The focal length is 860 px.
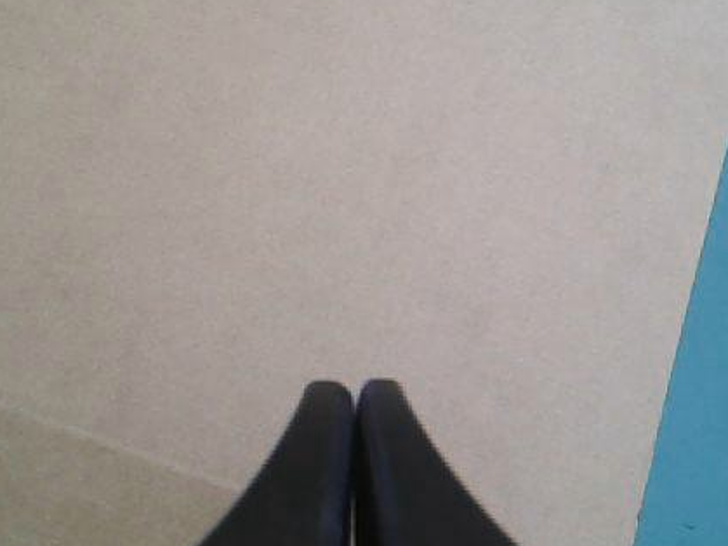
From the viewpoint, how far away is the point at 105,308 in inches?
11.66

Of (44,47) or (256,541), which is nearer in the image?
(256,541)

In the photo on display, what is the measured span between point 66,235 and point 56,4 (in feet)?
0.292

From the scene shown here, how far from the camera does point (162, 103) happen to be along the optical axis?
0.312m

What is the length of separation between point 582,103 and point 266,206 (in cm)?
13.0

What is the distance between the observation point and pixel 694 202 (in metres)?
0.333

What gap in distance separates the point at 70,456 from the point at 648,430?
0.200 m

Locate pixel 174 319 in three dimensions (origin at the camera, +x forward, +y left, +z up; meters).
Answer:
(0.299, 0.066, -0.016)

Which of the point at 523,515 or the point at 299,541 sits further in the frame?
the point at 523,515

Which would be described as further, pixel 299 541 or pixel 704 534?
pixel 704 534

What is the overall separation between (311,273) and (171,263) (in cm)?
5.0

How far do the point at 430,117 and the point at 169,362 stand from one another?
13.2cm

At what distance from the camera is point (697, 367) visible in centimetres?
32.1

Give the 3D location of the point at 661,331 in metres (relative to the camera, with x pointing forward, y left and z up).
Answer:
(0.321, -0.109, -0.021)

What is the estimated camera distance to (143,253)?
0.301 m

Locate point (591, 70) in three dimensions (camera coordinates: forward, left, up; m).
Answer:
(0.337, -0.090, 0.080)

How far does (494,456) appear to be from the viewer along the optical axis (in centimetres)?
30.5

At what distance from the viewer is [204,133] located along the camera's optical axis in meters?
0.312

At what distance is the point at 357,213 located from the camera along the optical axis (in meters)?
0.315

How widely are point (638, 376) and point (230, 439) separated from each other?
5.80 inches

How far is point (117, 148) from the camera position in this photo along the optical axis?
0.307 m
